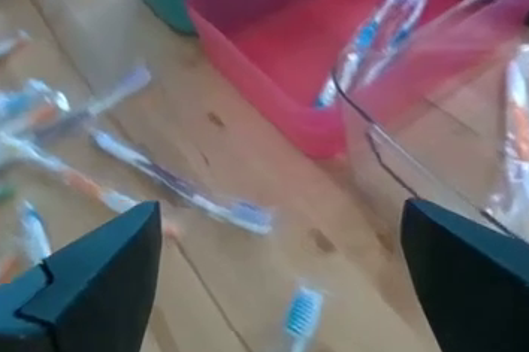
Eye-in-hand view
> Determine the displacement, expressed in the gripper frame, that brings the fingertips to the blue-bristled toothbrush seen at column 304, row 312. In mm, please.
Right: 23 millimeters, down: 142 millimeters and forward: 141 millimeters.
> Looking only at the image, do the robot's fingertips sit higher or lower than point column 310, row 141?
Lower.
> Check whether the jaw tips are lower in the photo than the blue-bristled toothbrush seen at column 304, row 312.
No.
